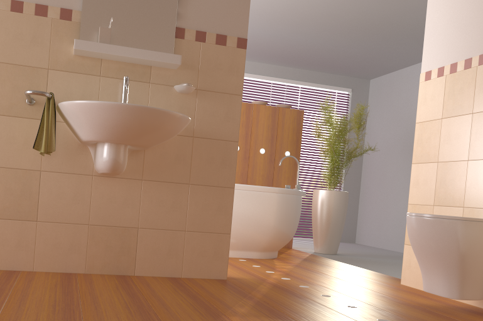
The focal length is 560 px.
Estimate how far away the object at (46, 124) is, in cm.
276.7
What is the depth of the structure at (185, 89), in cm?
306.7
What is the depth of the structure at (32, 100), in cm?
275.2
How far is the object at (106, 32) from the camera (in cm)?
291.0
